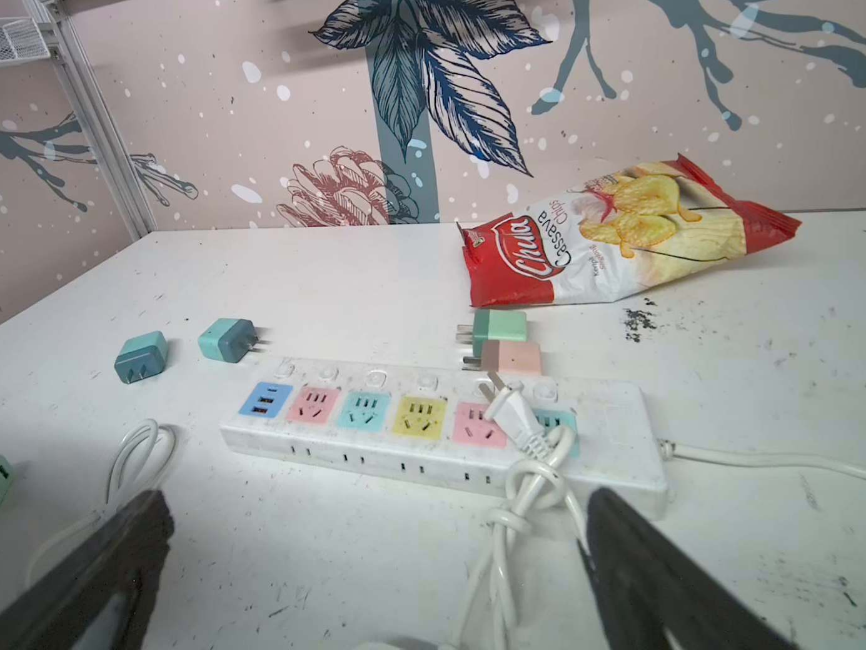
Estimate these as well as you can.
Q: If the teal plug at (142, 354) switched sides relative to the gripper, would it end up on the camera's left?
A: no
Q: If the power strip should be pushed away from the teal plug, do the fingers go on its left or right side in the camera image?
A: left
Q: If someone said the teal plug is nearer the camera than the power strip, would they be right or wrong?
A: wrong
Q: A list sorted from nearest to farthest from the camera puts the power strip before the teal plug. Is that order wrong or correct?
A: correct
